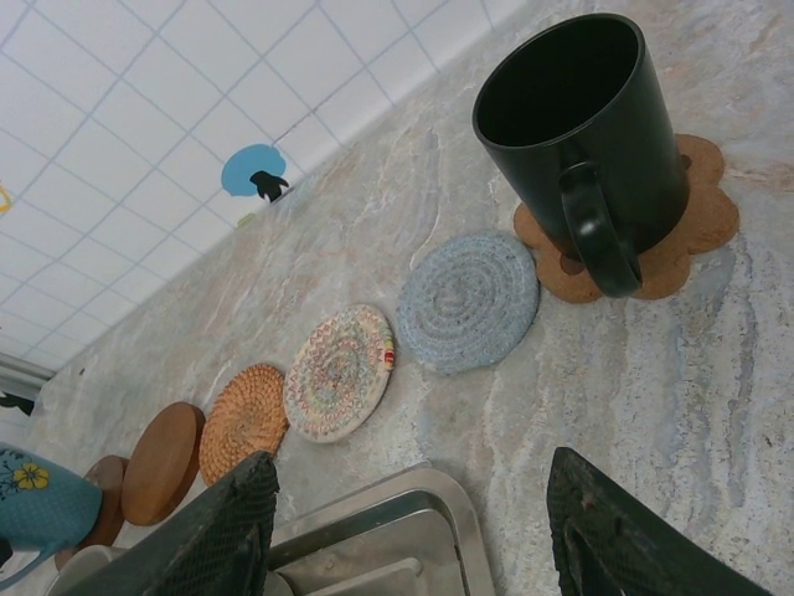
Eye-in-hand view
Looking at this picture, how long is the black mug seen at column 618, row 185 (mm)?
121 millimetres
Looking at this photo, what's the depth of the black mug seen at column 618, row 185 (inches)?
8.6 inches
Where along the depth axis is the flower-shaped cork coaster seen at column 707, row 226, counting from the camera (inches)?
9.6 inches
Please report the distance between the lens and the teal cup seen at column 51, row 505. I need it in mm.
417 millimetres
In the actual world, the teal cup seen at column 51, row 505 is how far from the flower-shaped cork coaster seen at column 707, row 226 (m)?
0.537 metres
